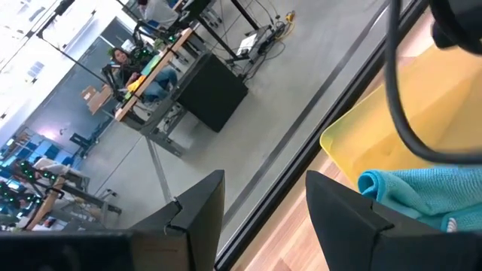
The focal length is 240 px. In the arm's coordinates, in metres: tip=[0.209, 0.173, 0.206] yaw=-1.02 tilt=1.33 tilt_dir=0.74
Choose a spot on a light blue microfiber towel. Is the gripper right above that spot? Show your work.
Light blue microfiber towel: pixel (434, 194)
Spot straight below the gripper: below the image
Error right in the image: about 0.070 m
Error up in the image: about 0.058 m
Image right, in the arm's axes = (cos(yaw), sin(yaw)) = (cos(-1.02), sin(-1.02)) = (0.523, -0.852)
Image up, in the arm's axes = (-sin(yaw), cos(yaw)) = (0.852, 0.523)
Move = error right * image right + error up * image up = 0.070 * (0.523, -0.852) + 0.058 * (0.852, 0.523) = (0.086, -0.029) m
New position = tip + move = (0.209, 0.173) + (0.086, -0.029) = (0.295, 0.144) m
Length of the move = sqrt(0.086^2 + (-0.029)^2) = 0.091 m
Lined up (within 0.02 m)? 0.091 >= 0.02, so no
